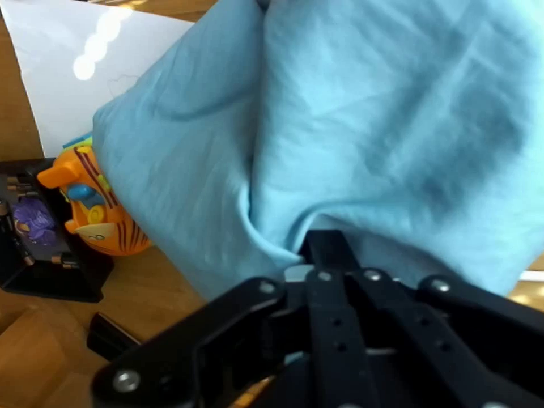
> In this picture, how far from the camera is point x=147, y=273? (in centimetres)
48.5 centimeters.
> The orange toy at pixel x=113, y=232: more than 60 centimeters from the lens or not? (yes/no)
No.
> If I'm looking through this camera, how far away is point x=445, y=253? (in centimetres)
14.3 centimeters.
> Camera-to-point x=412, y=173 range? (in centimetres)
15.2 centimeters.
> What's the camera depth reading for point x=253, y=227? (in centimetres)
15.7 centimeters.
